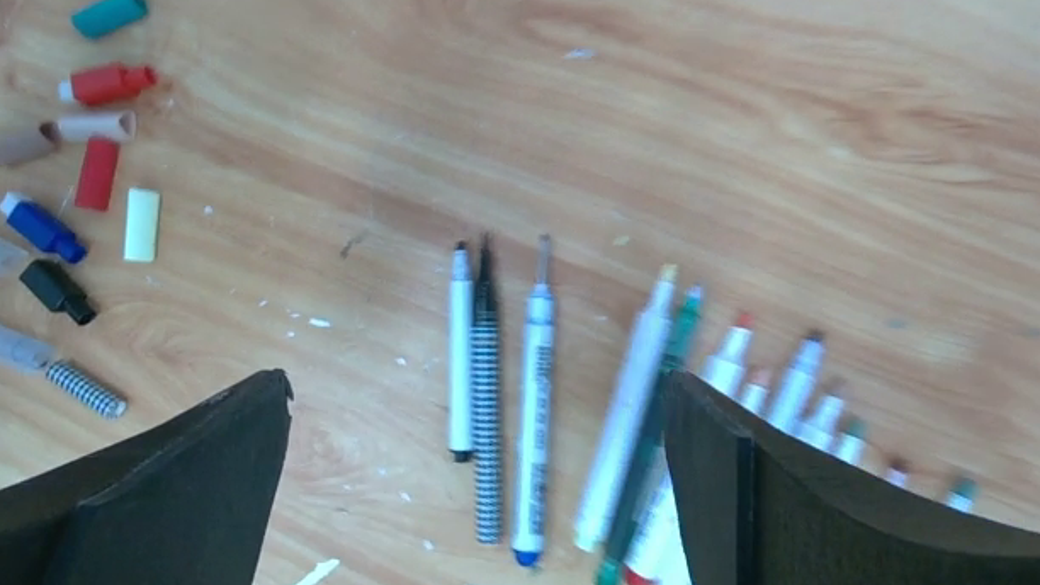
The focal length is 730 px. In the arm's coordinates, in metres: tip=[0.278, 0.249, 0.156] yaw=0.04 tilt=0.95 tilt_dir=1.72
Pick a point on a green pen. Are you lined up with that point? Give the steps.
Green pen: pixel (687, 318)
Going straight down, the gripper lands at: (539, 374)
Error right in the picture ≈ 0.056 m
Error up in the picture ≈ 0.022 m
Picture right, in the arm's axes = (cos(yaw), sin(yaw)) = (cos(0.04), sin(0.04)) = (0.999, 0.040)
Picture up, in the arm's axes = (-sin(yaw), cos(yaw)) = (-0.040, 0.999)
Move = error right * picture right + error up * picture up = 0.056 * (0.999, 0.040) + 0.022 * (-0.040, 0.999) = (0.055, 0.024) m
Goal = tip + move = (0.278, 0.249) + (0.055, 0.024) = (0.333, 0.273) m
Length of the move = sqrt(0.055^2 + 0.024^2) = 0.060 m
Lined up (within 0.02 m)? 0.060 >= 0.02, so no
